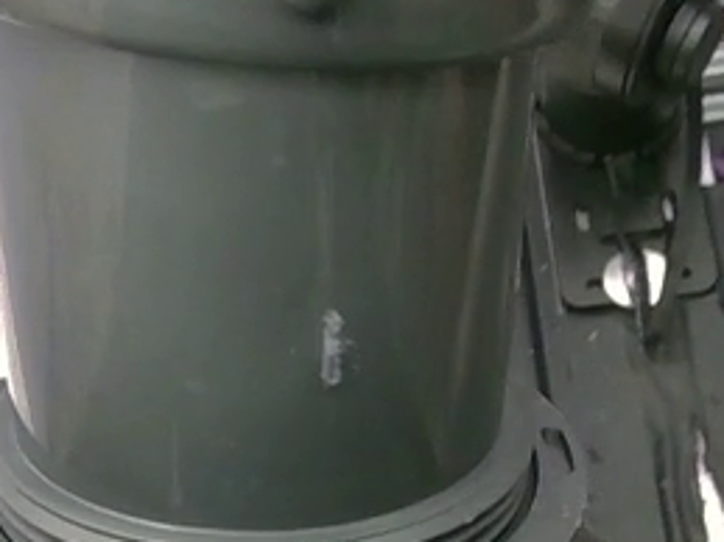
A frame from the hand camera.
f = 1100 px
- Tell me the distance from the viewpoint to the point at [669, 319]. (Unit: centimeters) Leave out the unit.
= 49.3
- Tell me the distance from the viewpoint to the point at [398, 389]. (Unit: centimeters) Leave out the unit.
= 9.9
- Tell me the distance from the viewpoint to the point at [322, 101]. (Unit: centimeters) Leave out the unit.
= 8.5
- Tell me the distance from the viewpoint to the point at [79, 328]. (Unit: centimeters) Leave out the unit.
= 9.7
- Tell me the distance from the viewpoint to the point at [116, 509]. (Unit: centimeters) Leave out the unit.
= 10.2
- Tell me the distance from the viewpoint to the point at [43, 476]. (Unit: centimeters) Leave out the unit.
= 10.6
